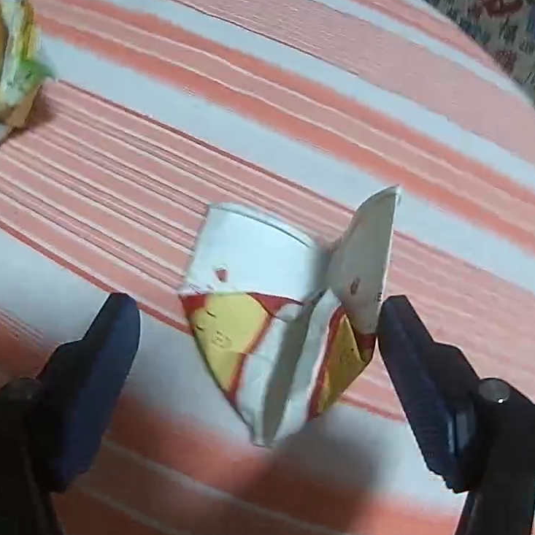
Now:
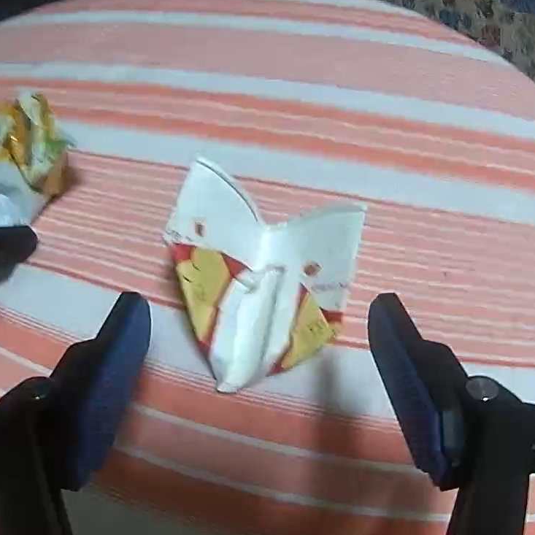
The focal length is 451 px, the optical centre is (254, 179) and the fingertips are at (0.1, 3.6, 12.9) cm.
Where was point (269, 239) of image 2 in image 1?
[266, 251]
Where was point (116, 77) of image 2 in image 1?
[121, 0]
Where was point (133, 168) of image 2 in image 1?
[119, 117]
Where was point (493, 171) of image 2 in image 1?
[501, 223]
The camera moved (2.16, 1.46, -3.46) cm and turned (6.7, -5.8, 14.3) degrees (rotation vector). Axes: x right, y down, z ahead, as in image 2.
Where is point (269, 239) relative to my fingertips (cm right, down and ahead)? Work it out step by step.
Match in image 1: (266, 251)
Lens distortion: small
Corrected for the turn = (266, 251) rotated by (-6.7, 5.8, -14.3) degrees = (337, 296)
Shift in x = 337 − 269 = 68 px
Pixels from centre = 337 − 254 = 83 px
Depth = (focal length × move right − pixels from centre × move ahead) ÷ shift = (451 × 2.16 − 83 × (-3.46)) ÷ 68 = (974.16 − (-287.18)) ÷ 68 = 1261.34 ÷ 68 = 18.5 cm
Right of the camera = (x − centre x) × depth ÷ focal length = (269 − 254) × 18.5 ÷ 451 = 0.6 cm
Down from the camera = (y − centre y) × depth ÷ focal length = (239 − 179) × 18.5 ÷ 451 = 2.5 cm
Offset = (right, down, depth) − fingertips = (0.6, 2.5, 18.5) − (0.1, 3.6, 12.9) = (0.5, -1.1, 5.6) cm
Between the fingers? no
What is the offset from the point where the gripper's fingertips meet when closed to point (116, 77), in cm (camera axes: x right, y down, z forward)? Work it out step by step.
Match in image 1: (121, 0)
Lens distortion: too large to triangulate
Estimated depth ≈ 32.5 cm
Right of the camera ≈ -10.5 cm
Down from the camera ≈ -7.8 cm
Offset = (right, down, depth) − fingertips = (-10.5, -7.8, 32.5) − (0.1, 3.6, 12.9) = (-10.6, -11.4, 19.6) cm
Between the fingers? no
